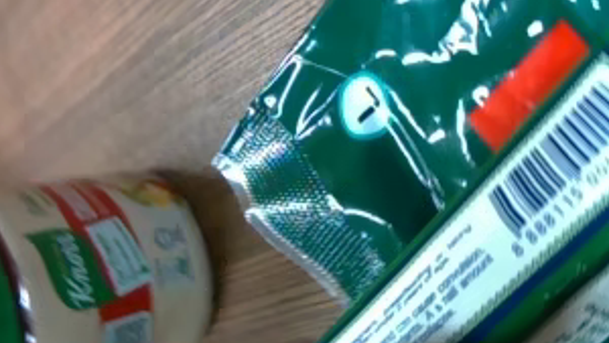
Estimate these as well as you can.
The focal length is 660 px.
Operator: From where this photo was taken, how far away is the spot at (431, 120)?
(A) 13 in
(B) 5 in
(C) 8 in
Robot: (B)
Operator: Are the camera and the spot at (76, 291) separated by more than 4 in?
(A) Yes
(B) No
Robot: (A)
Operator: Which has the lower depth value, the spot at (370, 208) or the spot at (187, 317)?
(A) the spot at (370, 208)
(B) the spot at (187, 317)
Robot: (A)
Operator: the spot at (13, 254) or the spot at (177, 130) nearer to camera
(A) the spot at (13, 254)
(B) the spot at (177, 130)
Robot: (A)
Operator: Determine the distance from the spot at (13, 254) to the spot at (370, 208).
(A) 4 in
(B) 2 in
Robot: (A)
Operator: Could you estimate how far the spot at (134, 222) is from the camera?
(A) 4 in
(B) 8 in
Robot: (B)
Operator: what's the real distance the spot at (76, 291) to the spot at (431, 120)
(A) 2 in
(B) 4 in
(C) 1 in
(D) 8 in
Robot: (B)
